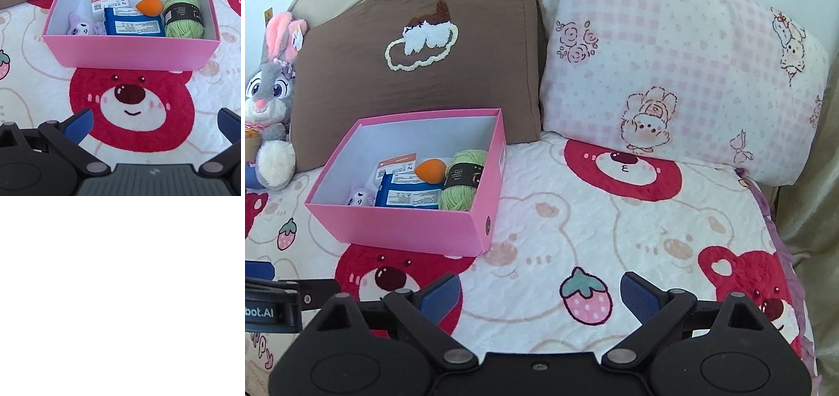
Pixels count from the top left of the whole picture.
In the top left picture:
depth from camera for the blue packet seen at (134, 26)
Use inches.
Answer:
Approximately 14.7 in
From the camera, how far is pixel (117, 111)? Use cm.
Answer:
Approximately 34.8 cm
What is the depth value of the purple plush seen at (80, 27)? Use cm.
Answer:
Approximately 37.0 cm
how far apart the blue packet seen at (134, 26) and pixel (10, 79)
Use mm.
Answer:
Approximately 293 mm
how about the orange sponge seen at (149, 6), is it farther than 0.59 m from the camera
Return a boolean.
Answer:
False
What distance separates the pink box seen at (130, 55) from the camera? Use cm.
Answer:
Approximately 32.5 cm
